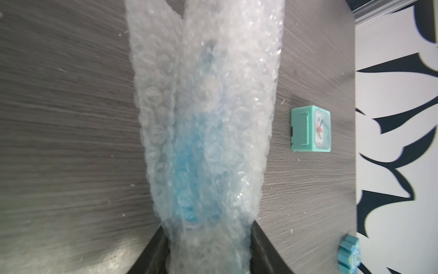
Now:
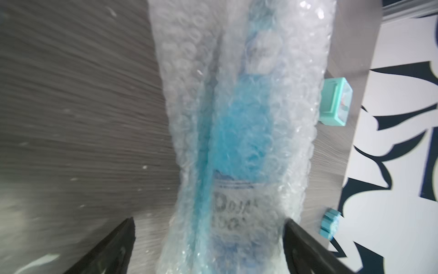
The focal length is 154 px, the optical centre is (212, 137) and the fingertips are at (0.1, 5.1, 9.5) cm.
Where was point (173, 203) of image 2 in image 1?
out of view
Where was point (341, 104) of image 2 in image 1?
[318, 131]
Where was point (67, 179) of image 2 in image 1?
out of view
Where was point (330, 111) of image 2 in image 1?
[306, 143]
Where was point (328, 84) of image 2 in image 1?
[297, 115]
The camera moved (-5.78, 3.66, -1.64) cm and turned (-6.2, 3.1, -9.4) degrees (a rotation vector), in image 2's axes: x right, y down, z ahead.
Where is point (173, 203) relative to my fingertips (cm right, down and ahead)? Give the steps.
In image 1: out of view, so can't triangulate
Depth by eye ~ 11.5 cm
Right of the camera ~ -3.0 cm
Down from the camera ~ 4.6 cm
From the fingertips = (right, down, depth) - fingertips = (-3.0, 4.6, 11.5) - (0.1, 5.1, 9.5) = (-3.1, -0.5, 2.0) cm
Between the fingers? no
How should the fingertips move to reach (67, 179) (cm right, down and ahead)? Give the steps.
In image 1: out of view, so can't triangulate
Depth by eye ~ 7.8 cm
Right of the camera = (x - centre x) * depth / focal length = (67 - 212) * 7.8 / 154 = -7.3 cm
Down from the camera = (y - centre y) * depth / focal length = (179 - 137) * 7.8 / 154 = 2.1 cm
From the fingertips = (right, down, depth) - fingertips = (-7.3, 2.1, 7.8) - (0.1, 5.1, 9.5) = (-7.4, -3.0, -1.7) cm
Between the fingers? no
